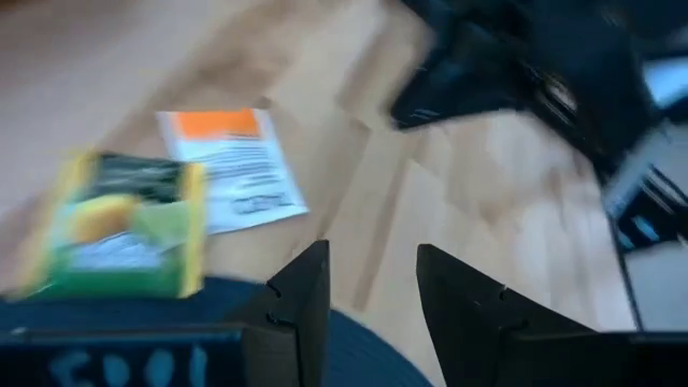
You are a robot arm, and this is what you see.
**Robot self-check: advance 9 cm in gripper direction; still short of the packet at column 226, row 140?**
yes

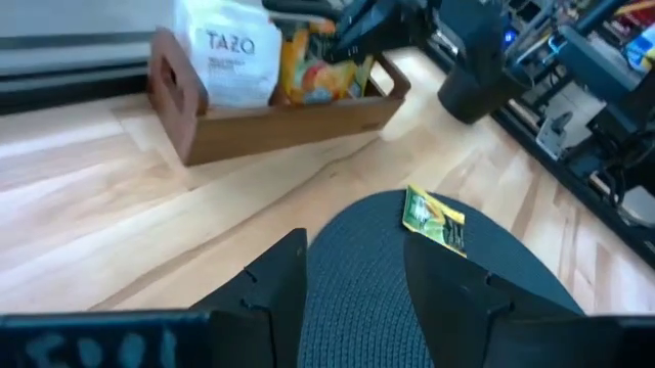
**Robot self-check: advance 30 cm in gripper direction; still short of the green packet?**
no

